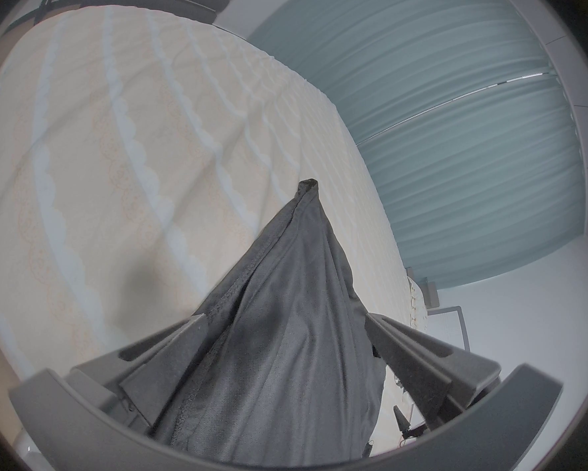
How far is it from pixel (x=354, y=308) over to pixel (x=433, y=206)? (in centimeters) A rough figure will do. About 151 cm apart.
i need the depth for pixel (x=433, y=206)
(in centimeters) A rough figure will do. Roughly 125 cm.
If I'm looking through this camera, how far away is pixel (x=384, y=88)? (in centimeters) A rough figure will do. Around 101 cm.
